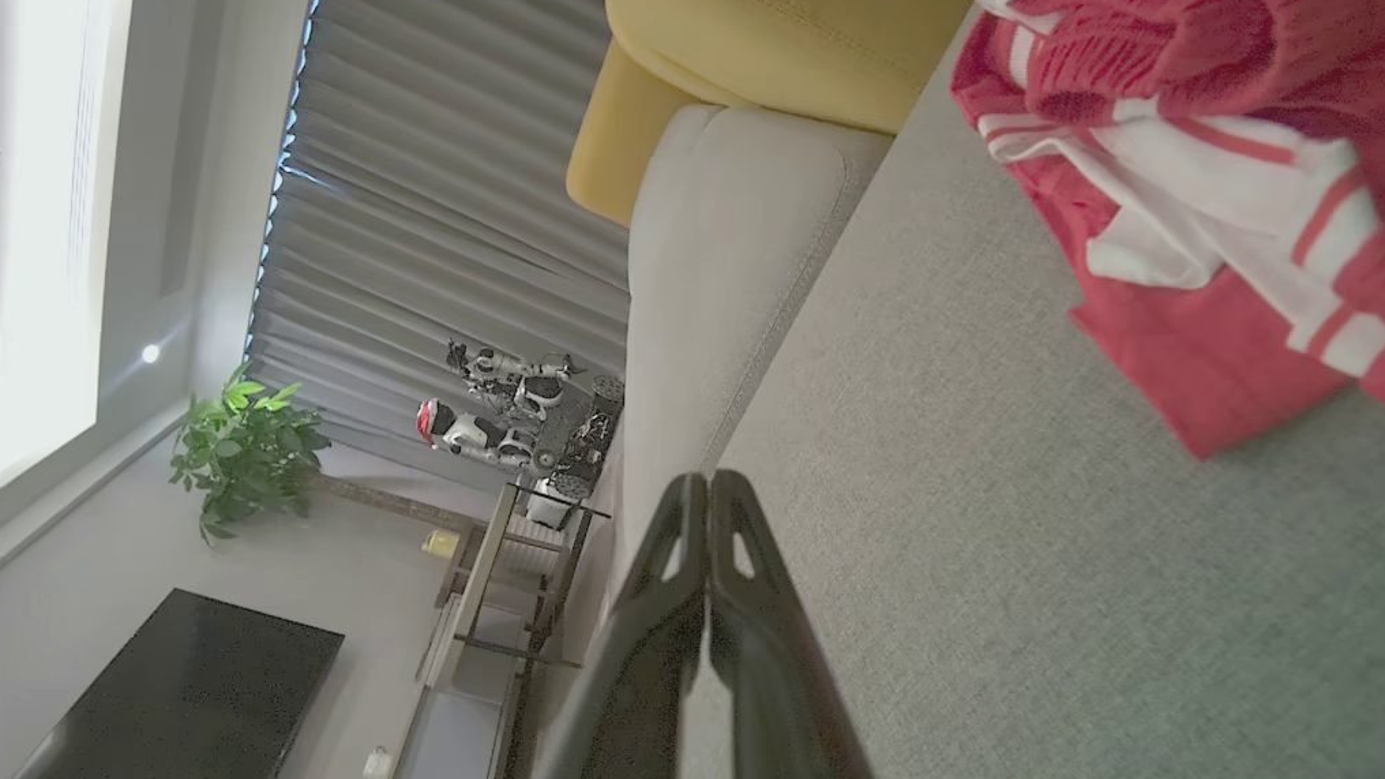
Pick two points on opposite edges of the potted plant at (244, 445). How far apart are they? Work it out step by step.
Real size ≈ 65.1 cm
Opposite edges: (218, 396), (279, 511)
Size in the image = √((279 − 218)² + (511 − 396)²) = 130 px
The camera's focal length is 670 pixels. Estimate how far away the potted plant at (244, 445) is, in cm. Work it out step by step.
Depth = focal length × real size / size in the image = 670 × 65.1 / 130 = 335.5 cm
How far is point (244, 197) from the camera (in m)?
3.458
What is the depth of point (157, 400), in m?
3.656
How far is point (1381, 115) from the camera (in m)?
0.119
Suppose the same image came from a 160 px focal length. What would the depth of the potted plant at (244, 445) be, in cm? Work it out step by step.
Depth = focal length × real size / size in the image = 160 × 65.1 / 130 = 80.1 cm
